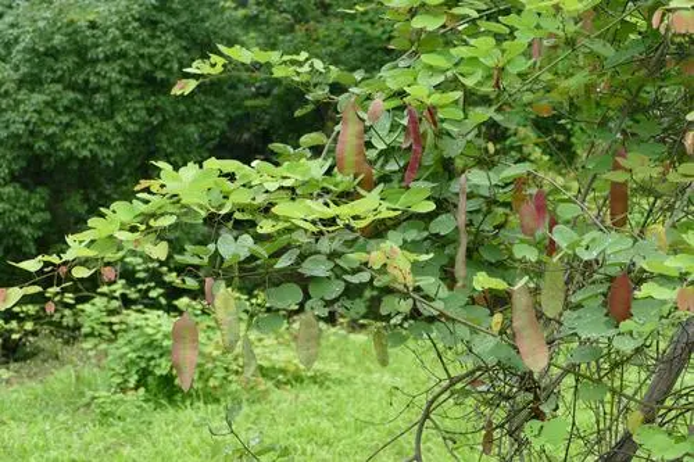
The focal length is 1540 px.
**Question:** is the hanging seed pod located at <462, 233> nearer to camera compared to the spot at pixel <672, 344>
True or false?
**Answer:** True

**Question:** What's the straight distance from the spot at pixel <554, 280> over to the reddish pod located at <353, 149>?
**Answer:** 0.45 m

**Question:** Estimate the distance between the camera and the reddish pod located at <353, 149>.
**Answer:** 2.90 m

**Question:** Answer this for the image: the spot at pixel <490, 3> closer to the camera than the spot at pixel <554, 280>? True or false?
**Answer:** False

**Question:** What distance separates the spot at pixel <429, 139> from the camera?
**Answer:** 3.05 m

